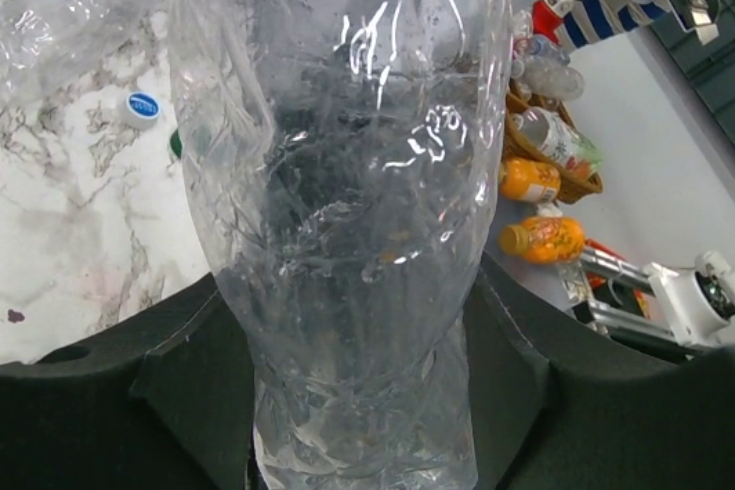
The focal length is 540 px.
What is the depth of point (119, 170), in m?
0.43
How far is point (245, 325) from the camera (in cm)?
10.7
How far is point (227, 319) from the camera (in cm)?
10.4
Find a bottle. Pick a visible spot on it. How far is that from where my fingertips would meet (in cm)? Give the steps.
Where the fingertips would meet: pixel (364, 253), depth ~ 14.9 cm
Bottle: pixel (545, 240), depth ~ 74.0 cm
Forward = object depth - fingertip depth = 74.0 - 14.9 = 59.1 cm
Right of the fingertips ~ 22.0 cm
Down from the fingertips ~ 5.8 cm
Distance = sqrt(forward**2 + right**2 + down**2) = sqrt(59.1**2 + 22.0**2 + 5.8**2) = 63.3 cm
